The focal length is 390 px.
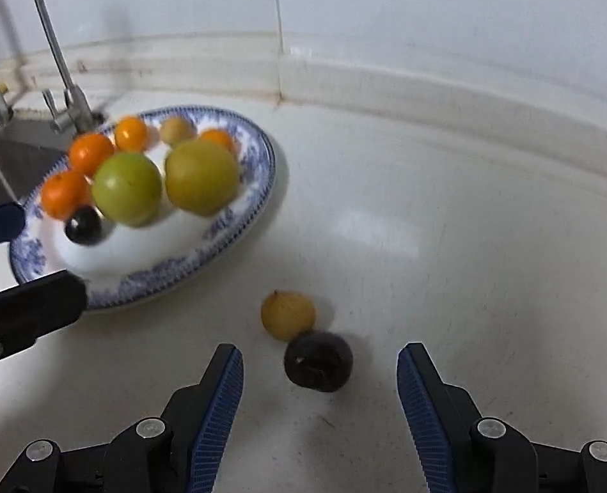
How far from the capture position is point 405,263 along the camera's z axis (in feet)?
0.72

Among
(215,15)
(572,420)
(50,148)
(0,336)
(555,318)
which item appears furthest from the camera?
(50,148)

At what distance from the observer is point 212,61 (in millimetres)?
356

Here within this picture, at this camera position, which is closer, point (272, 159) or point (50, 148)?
point (272, 159)

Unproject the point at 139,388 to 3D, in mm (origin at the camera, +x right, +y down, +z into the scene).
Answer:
(-83, 71, 178)

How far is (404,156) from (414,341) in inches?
6.08

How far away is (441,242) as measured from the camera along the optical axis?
22.8cm

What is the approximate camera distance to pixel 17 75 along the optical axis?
51.0cm

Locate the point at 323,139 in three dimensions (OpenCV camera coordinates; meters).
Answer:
(0.016, -0.086, 0.309)

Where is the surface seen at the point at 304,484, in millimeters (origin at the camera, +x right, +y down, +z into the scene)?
(-1, 100, 145)

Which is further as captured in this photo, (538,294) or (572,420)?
(538,294)

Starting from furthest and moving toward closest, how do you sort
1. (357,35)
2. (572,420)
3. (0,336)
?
(357,35), (572,420), (0,336)

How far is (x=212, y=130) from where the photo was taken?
0.907ft

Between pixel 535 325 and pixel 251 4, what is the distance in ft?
1.11

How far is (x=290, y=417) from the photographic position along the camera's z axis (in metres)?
0.17

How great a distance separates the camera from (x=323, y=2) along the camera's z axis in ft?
0.93

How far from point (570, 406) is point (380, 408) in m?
0.10

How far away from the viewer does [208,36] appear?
351 mm

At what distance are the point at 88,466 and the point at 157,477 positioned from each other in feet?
0.05

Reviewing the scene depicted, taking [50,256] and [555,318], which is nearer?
[555,318]

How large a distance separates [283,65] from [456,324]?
26.6cm

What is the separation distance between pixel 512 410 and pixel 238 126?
0.28m

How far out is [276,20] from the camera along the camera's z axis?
31.3cm
